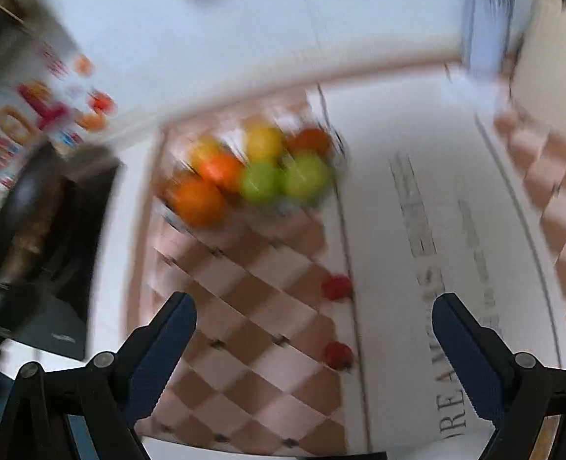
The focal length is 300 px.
[INFO] far object the surface at x=348, y=19 vs the surface at x=327, y=58: The surface at x=327, y=58.
[INFO] the surface at x=140, y=334 z distance from camera: 8.4 centimeters.
[INFO] which farther the surface at x=170, y=270 vs the surface at x=361, y=409: The surface at x=170, y=270.
[INFO] the surface at x=170, y=395 range from camera: 34.0 centimeters.
